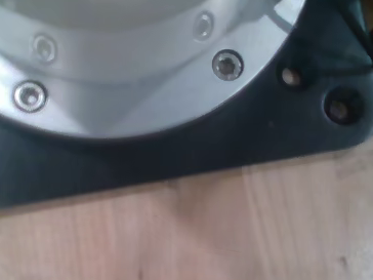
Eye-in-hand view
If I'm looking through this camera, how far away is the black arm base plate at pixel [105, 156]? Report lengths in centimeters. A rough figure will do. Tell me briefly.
About 16 cm.
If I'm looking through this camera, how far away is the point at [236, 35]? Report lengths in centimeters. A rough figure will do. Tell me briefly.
About 13 cm.
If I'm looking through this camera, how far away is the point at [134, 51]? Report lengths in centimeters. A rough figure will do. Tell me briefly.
About 11 cm.
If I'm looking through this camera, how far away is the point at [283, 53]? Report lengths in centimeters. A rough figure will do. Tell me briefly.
About 17 cm.
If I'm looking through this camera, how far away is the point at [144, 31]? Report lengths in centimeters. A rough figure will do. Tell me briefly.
About 10 cm.
